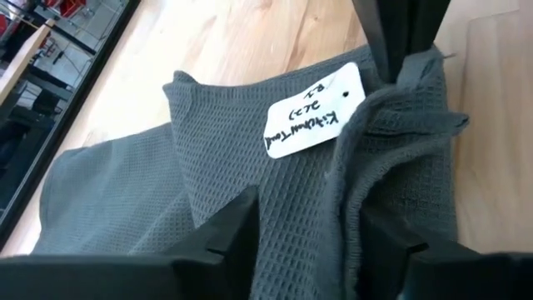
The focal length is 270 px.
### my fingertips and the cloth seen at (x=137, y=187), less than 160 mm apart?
No.

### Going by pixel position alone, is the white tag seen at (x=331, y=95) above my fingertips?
Yes.

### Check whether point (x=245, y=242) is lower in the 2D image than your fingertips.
Yes.

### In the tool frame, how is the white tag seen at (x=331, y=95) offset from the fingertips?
18 mm to the right, 38 mm up, 23 mm forward.

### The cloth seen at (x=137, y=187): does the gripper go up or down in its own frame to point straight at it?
Down.

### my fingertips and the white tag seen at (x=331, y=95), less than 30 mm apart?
No.

